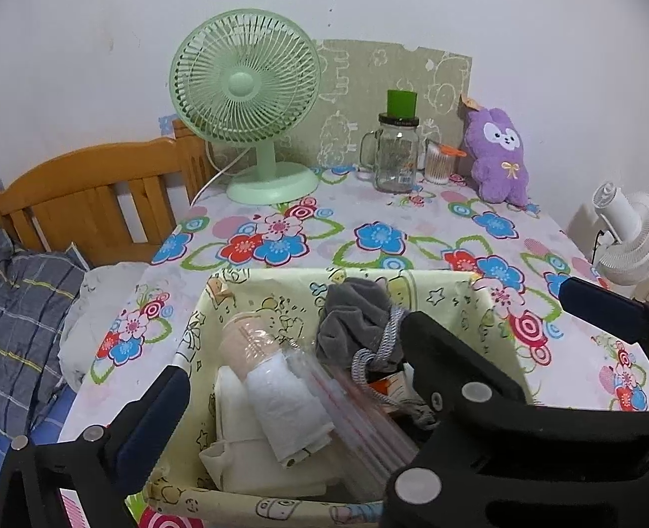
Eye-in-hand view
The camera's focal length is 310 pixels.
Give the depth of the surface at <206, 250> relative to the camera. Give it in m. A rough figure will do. ~0.41 m.
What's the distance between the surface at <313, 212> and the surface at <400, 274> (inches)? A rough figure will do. ~12 in.
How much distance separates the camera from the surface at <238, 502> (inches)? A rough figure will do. ~4 in.
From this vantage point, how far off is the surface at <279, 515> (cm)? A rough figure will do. ~9 cm.
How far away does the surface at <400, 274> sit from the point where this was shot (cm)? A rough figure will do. ~21 cm.
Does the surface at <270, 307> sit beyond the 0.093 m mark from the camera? Yes.
